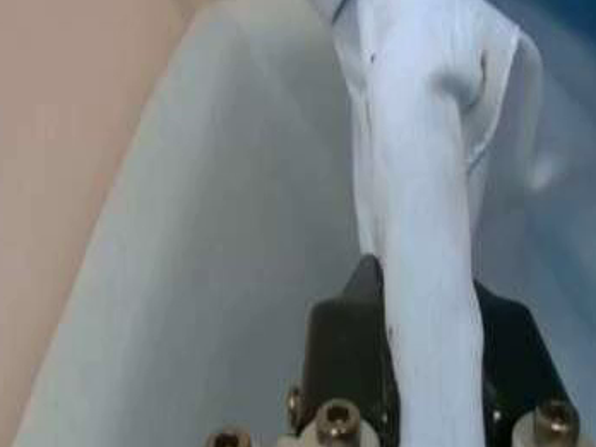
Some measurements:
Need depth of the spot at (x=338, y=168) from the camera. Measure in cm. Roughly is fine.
75 cm, roughly.
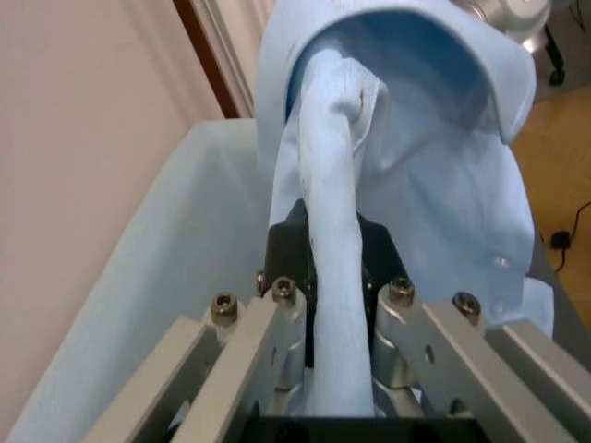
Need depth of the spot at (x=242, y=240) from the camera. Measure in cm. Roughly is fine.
74 cm, roughly.
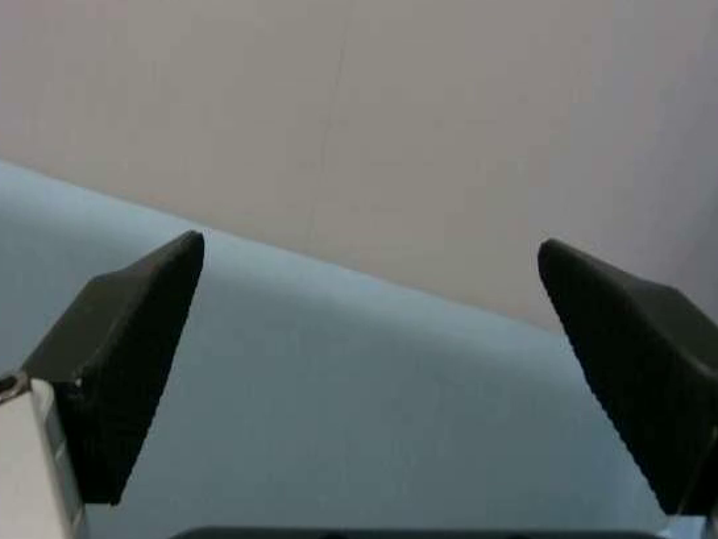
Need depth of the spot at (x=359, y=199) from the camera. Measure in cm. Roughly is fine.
71 cm, roughly.
